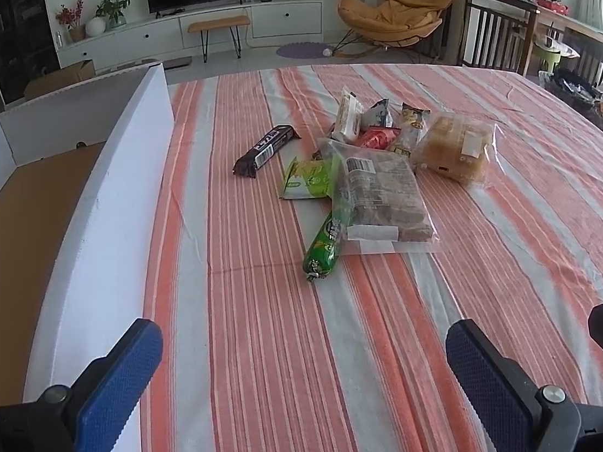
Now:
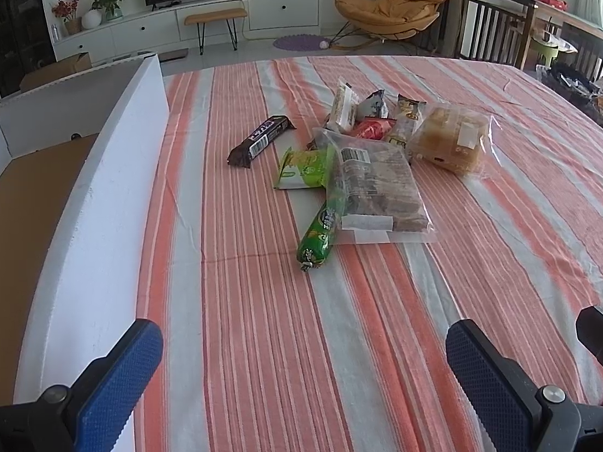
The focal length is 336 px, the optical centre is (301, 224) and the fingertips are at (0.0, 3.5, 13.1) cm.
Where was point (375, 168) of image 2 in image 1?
[380, 178]
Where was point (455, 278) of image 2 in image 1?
[460, 288]
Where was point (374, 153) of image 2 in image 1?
[379, 163]
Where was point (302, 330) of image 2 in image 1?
[308, 341]
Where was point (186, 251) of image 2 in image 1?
[192, 262]
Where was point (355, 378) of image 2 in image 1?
[360, 388]
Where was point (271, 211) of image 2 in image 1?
[276, 221]
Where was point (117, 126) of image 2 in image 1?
[123, 136]
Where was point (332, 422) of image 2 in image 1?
[338, 432]
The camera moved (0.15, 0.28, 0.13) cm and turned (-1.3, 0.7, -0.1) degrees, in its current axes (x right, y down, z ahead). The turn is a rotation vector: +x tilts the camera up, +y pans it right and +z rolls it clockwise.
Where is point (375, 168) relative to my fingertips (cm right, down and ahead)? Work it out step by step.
In image 1: (380, 178)
Lens distortion: small
With the camera's turn undone = (380, 178) rotated by (1.3, -0.7, 0.1) degrees = (376, 170)
Disparity in y = 170 - 168 = 2 px, too small to triangulate
Depth by eye ≈ 29.7 cm
Right of the camera ≈ 6.7 cm
Down from the camera ≈ -5.1 cm
From the fingertips = (right, down, depth) - fingertips = (6.7, -5.1, 29.7) - (0.0, 3.5, 13.1) = (6.7, -8.6, 16.6) cm
Between the fingers? no
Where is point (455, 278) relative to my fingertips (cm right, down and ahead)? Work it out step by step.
In image 1: (460, 288)
Lens distortion: too large to triangulate
Depth by eye ≈ 25.0 cm
Right of the camera ≈ 12.5 cm
Down from the camera ≈ 4.4 cm
From the fingertips = (right, down, depth) - fingertips = (12.5, 4.4, 25.0) - (0.0, 3.5, 13.1) = (12.5, 0.9, 11.9) cm
Between the fingers? no
